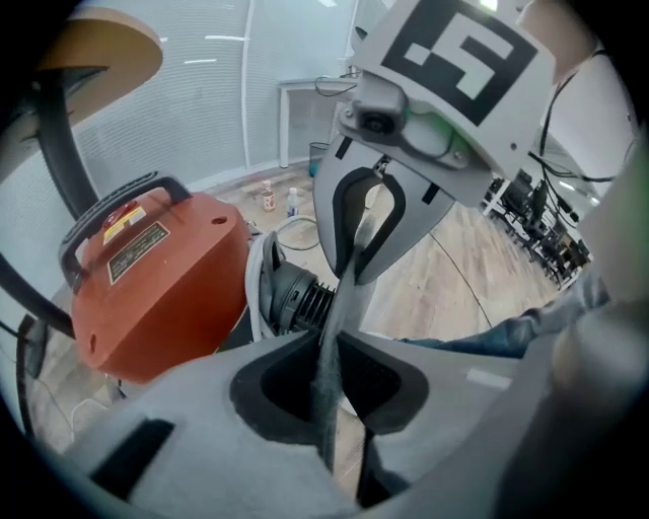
<question>Depth-wise, which is further back, the dust bag @ (344, 279) or the spot at (371, 195)? Answer in a sentence.</question>
<answer>The spot at (371, 195) is the more distant one.</answer>
<question>Checking: how far is the spot at (456, 260) from my camera right now? Tell me briefly.</question>
<answer>Maybe 83.2 cm.</answer>
<question>The spot at (214, 217) from the dust bag @ (344, 279), distance? Tell me briefly.</question>
<answer>Straight line: 11.7 cm.</answer>
